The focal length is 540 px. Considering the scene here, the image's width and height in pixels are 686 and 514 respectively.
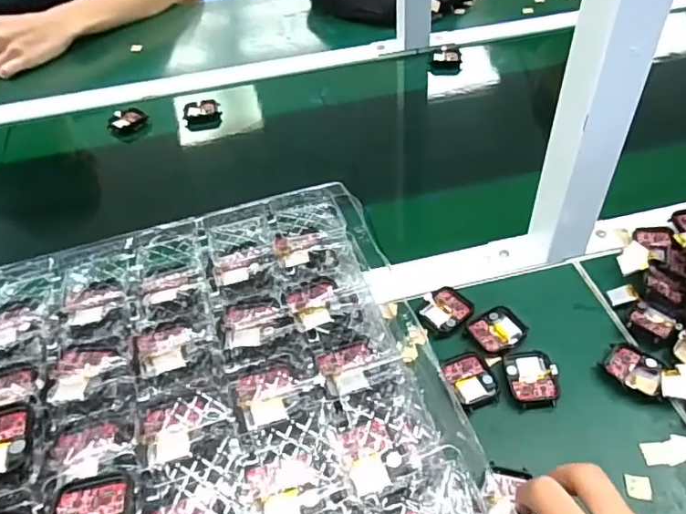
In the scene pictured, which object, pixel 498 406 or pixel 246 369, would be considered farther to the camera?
pixel 498 406

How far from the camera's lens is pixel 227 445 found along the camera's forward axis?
11.01 inches

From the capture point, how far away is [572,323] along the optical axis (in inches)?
17.64

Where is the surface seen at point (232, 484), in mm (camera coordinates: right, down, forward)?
(-55, 113, 269)

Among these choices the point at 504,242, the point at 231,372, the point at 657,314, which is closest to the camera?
the point at 231,372

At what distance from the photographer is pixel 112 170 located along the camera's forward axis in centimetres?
119.3

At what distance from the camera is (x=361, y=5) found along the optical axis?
2.886 ft

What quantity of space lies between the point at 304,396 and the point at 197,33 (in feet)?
3.130

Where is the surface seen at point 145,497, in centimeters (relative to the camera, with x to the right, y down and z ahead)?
(-9.6, 11.7, 26.7)

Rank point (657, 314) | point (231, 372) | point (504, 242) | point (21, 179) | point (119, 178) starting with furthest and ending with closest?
point (119, 178) → point (21, 179) → point (504, 242) → point (657, 314) → point (231, 372)

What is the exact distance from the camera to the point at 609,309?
0.452 metres

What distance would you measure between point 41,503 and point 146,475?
49mm

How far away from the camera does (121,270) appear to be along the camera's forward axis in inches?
14.88

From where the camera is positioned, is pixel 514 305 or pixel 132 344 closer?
pixel 132 344

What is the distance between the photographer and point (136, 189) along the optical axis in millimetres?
1225

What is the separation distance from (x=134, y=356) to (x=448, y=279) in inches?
10.52

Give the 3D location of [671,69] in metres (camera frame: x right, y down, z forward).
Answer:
(0.913, -0.519, 1.479)

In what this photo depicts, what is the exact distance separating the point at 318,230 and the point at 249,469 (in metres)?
0.172

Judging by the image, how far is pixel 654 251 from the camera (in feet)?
1.572

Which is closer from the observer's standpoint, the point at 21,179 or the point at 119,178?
the point at 21,179

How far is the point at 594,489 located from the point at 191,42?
1.037 metres

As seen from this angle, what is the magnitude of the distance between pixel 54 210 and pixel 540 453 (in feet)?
3.547

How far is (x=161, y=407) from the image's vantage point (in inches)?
11.88
